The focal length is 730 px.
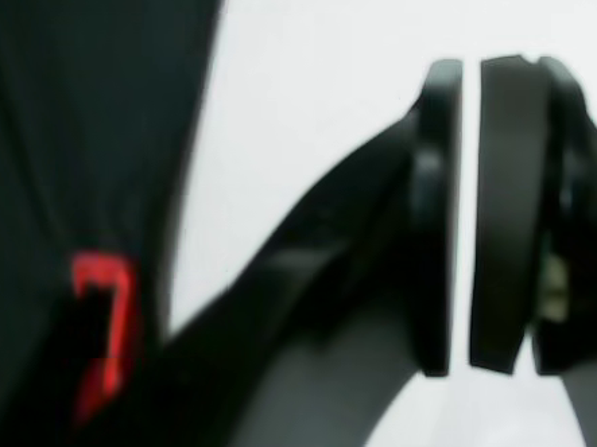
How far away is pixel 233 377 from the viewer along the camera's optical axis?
69 mm

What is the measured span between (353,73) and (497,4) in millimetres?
55

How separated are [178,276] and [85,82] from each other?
0.10m

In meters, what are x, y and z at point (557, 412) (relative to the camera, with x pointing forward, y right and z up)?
(0.184, 0.066, -0.050)

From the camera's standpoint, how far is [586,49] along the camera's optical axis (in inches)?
7.29

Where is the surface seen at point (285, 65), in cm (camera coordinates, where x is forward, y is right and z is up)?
(26.1, -0.4, 5.5)

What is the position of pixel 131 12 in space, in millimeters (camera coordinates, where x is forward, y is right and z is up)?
(312, -63, 84)

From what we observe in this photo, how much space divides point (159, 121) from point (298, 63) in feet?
0.21

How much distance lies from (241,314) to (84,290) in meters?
0.23

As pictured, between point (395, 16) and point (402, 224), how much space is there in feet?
0.51

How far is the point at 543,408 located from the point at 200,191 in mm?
147

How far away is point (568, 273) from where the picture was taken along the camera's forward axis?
91 millimetres

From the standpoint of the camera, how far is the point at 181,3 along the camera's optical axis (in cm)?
29.5

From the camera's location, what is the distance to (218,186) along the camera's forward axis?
275 mm

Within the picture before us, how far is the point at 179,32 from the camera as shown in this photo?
294 mm

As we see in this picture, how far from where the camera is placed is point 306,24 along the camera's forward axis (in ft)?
0.84

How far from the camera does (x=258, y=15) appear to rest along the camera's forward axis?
0.27m

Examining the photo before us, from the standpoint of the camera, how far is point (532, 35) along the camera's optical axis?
0.20 metres
